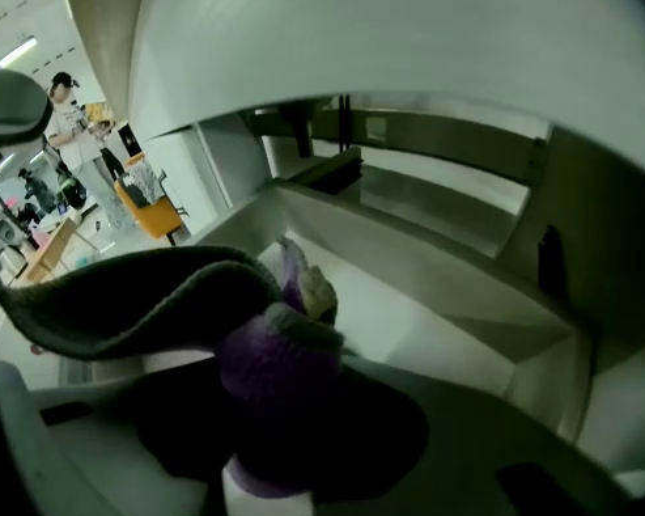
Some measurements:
Is pixel (429,127) nearer to the camera than pixel (418,334), or the other way round?
Pixel (418,334) and pixel (429,127) differ in depth, and the closer of them is pixel (418,334).
So is the open white drawer @ (428,316) further from the camera than 20 cm, would you say? Answer yes or no.
No
Relative to the camera, is pixel (390,249) nearer than pixel (323,235)? Answer yes or no.
Yes
Which one is deeper in the image, pixel (368,111) or pixel (359,221)?
When pixel (359,221) and pixel (368,111) are compared by camera distance, the farther is pixel (368,111).
Depth of pixel (169,219) from the viewer (cm)?
Pixel (169,219) appears at a camera distance of 82.6 cm.
how far between pixel (323,235) and the open white drawer @ (428,316)
In cm, please.
In the real scene, pixel (323,235) and the open white drawer @ (428,316) are separated by 10.5 cm, point to point.
What's the length of the vector from pixel (368,111) to pixel (390,249) (cm)?
distance from pixel (368,111) to pixel (390,249) is roughly 44.2 cm
